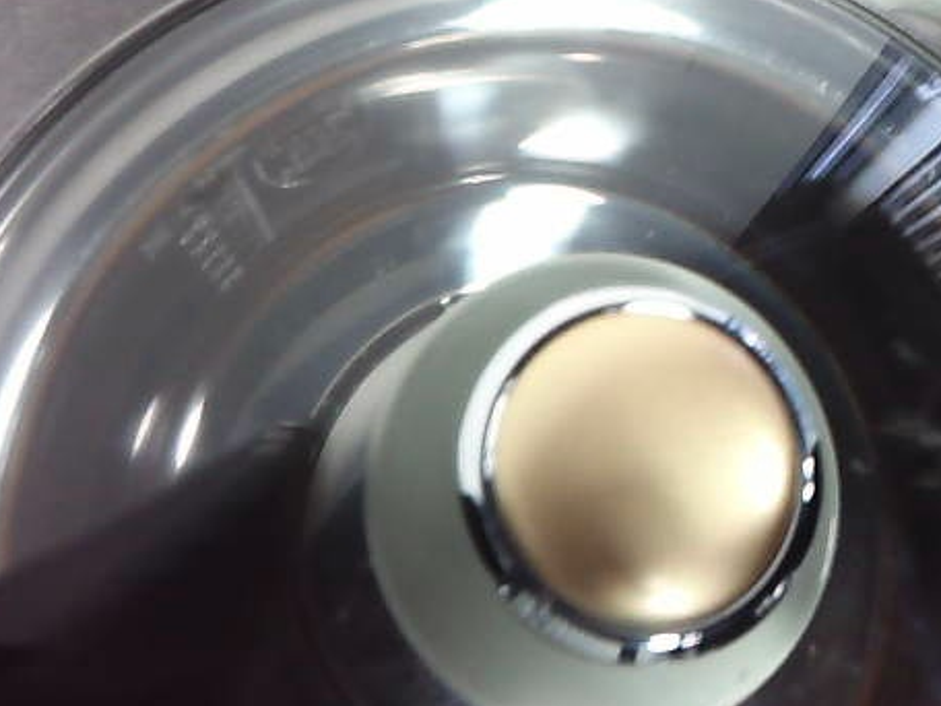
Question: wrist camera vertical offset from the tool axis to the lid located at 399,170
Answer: up: 2.0 cm

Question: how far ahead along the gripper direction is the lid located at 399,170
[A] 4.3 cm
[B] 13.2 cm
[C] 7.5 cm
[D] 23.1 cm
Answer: C

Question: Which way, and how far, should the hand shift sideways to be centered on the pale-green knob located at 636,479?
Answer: right: 0.4 cm

